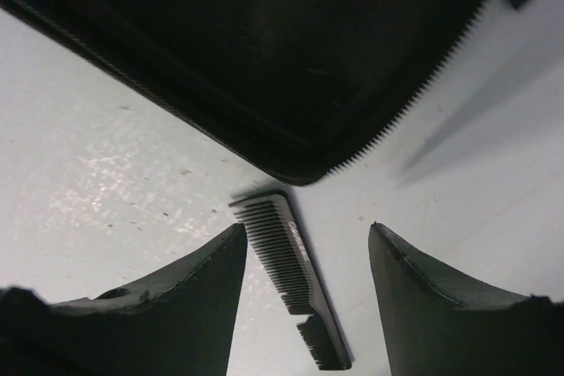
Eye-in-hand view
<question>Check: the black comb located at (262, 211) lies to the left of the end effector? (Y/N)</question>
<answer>Y</answer>
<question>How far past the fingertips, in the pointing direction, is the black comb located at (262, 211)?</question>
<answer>1.5 centimetres</answer>
